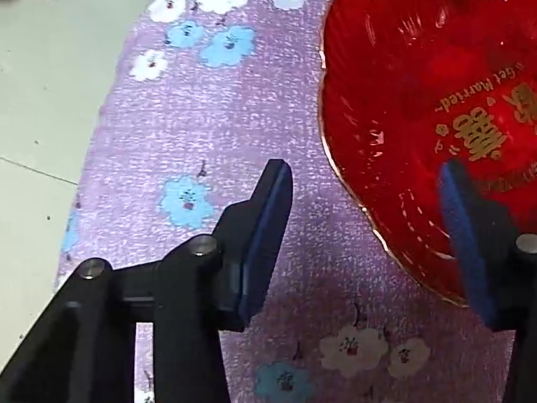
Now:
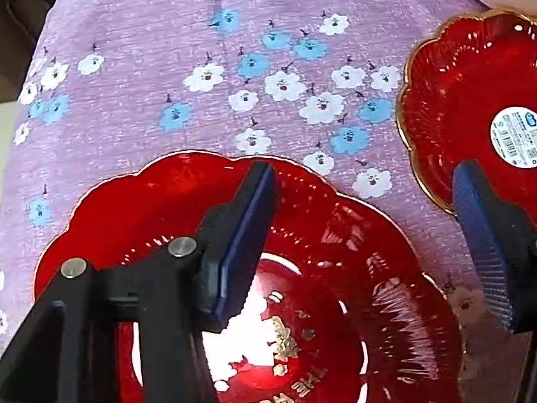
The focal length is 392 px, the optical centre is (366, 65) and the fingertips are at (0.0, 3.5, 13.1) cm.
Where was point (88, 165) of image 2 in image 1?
[289, 144]
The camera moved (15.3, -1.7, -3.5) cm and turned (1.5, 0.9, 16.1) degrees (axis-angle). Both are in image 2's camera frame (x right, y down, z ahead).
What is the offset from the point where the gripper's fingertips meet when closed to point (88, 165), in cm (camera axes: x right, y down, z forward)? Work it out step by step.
Match in image 1: (289, 144)
Lens distortion: too large to triangulate
Depth by eye ≈ 19.8 cm
Right of the camera ≈ -17.7 cm
Down from the camera ≈ 6.4 cm
Offset = (right, down, depth) - fingertips = (-17.7, 6.4, 19.8) - (0.0, 3.5, 13.1) = (-17.7, 2.9, 6.7) cm
Would closing now pinch that exact spot? no
